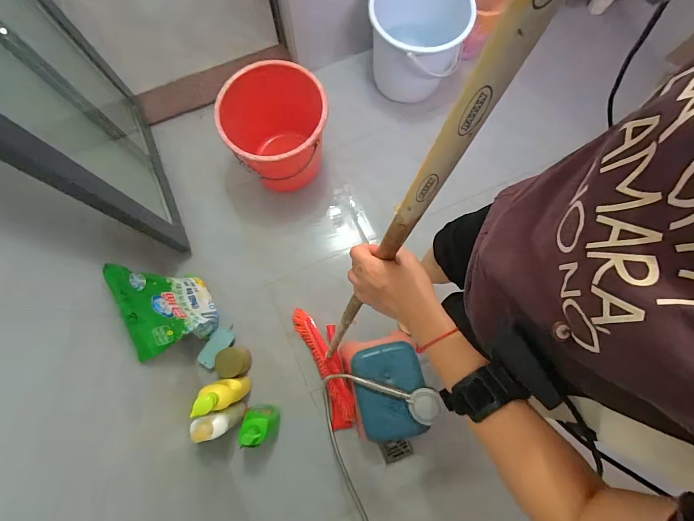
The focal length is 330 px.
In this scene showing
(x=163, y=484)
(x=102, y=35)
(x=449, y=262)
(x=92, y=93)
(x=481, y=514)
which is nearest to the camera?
(x=449, y=262)

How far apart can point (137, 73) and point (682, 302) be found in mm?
1878

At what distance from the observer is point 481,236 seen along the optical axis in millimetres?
510

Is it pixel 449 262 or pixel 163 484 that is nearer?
pixel 449 262

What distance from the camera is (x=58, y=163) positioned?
66.4 cm

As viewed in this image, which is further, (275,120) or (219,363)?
(275,120)

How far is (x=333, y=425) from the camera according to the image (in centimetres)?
107.4

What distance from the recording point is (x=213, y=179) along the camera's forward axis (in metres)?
1.320

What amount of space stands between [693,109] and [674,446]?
7.41 inches

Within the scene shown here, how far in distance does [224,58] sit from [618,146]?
1673 millimetres

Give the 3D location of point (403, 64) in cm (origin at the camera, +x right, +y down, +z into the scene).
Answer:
(19.9, -69.1, 117.7)

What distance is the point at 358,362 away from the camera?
3.245 ft

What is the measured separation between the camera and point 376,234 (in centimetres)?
141.1

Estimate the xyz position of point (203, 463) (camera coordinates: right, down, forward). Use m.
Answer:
(-0.427, 0.604, 0.995)

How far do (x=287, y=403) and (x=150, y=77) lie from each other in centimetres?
150.0

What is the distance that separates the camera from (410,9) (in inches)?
52.56

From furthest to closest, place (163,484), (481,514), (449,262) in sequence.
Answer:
(163,484) > (481,514) > (449,262)

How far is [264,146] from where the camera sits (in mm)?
1358

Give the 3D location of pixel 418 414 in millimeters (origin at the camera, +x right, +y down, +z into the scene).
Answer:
(198, 427, 925)

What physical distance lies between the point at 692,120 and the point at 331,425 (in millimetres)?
1113

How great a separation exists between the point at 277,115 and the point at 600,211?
48.38 inches

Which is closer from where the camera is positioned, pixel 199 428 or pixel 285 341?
pixel 199 428

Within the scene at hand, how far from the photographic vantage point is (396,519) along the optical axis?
2.919 ft
